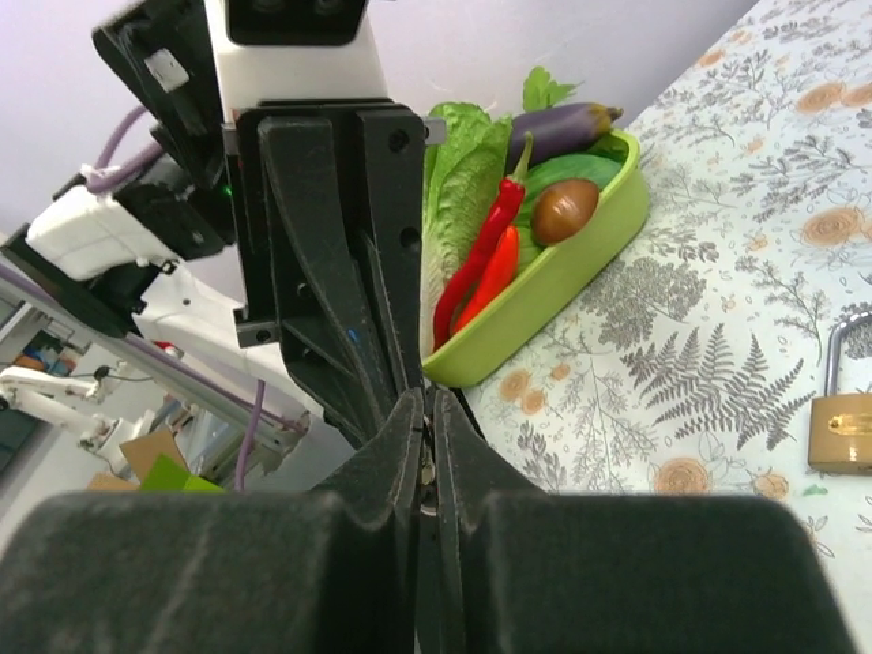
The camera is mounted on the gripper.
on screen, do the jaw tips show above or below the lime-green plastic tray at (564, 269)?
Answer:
Below
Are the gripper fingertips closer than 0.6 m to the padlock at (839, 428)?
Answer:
Yes
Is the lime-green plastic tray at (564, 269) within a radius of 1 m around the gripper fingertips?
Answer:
Yes
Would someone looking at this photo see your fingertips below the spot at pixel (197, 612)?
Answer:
No
